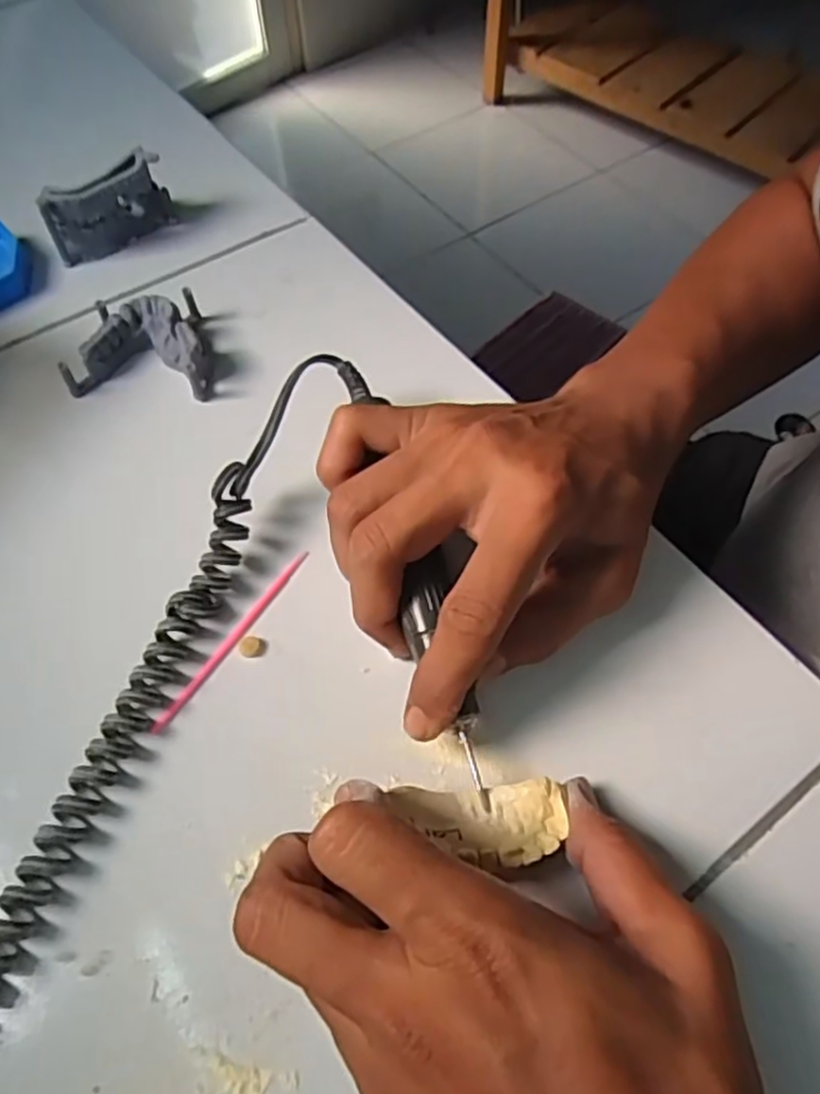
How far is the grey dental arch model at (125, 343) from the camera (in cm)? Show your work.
Edge pixels: (58, 364), (215, 363)
Real size: about 8.2 cm
Size in the image = sqrt((215 - 58)^2 + (364 - 363)^2) = 157 px
Focal length: about 750 px
Distance from the camera = focal length * real size / size in the image = 750 * 8.2 / 157 = 39.2 cm
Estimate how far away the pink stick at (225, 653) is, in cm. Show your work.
Edge pixels: (306, 553), (153, 733)
Real size: about 9.7 cm
Size in the image = sqrt((306 - 153)^2 + (733 - 553)^2) = 236 px
Distance from the camera = focal length * real size / size in the image = 750 * 9.7 / 236 = 30.8 cm
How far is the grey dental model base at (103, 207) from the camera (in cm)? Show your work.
Edge pixels: (52, 239), (167, 190)
Real size: about 7.3 cm
Size in the image = sqrt((167 - 52)^2 + (239 - 190)^2) = 125 px
Distance from the camera = focal length * real size / size in the image = 750 * 7.3 / 125 = 43.8 cm
